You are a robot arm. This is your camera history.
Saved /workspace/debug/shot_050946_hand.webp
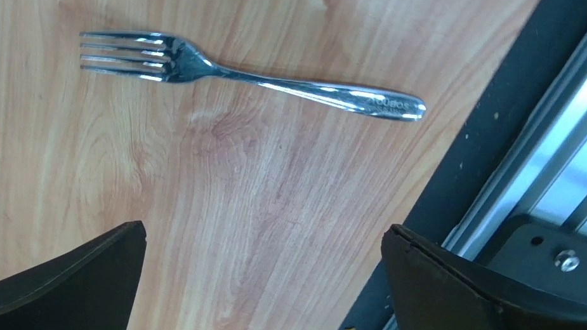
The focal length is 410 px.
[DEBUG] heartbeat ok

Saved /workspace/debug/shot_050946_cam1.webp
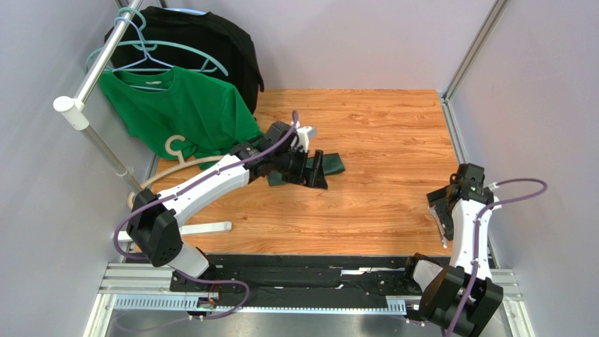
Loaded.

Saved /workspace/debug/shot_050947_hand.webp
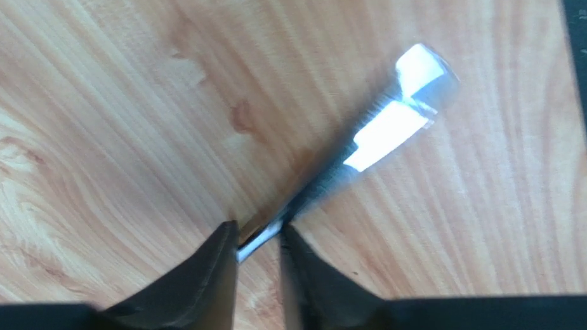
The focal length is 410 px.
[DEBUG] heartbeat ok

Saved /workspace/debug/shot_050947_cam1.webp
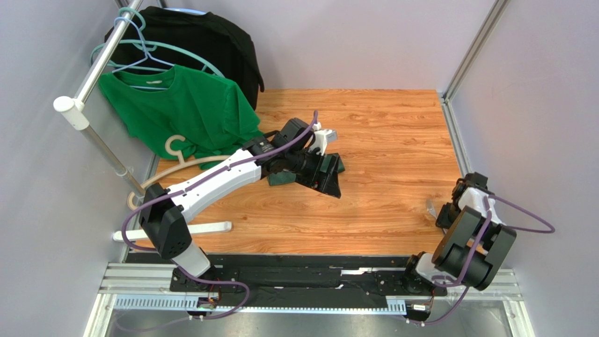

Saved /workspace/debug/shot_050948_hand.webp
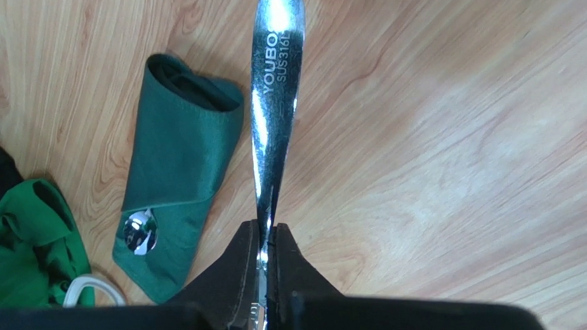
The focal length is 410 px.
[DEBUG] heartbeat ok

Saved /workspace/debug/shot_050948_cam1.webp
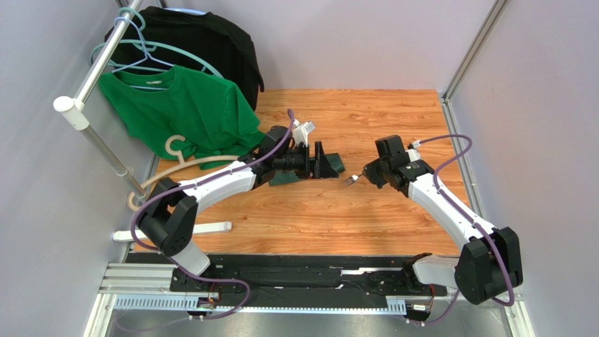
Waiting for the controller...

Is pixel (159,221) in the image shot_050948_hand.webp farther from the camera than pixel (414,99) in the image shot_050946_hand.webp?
yes
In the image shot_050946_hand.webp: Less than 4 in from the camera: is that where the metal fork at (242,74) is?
no
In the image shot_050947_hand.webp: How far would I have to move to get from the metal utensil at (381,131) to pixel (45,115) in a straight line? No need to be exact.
4 in
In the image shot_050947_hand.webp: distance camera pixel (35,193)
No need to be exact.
6 in
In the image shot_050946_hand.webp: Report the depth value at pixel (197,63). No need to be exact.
8 in
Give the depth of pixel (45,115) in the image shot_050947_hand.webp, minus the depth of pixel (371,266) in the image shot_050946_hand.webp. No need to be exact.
-5 in
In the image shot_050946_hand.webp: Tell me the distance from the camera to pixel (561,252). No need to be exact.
9 in
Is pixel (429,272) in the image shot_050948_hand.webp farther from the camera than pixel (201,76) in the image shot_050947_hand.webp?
yes
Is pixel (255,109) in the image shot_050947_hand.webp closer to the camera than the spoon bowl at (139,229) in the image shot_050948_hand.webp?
yes
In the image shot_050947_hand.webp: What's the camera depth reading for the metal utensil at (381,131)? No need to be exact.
5 in
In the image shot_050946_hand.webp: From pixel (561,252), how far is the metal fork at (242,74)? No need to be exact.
8 in
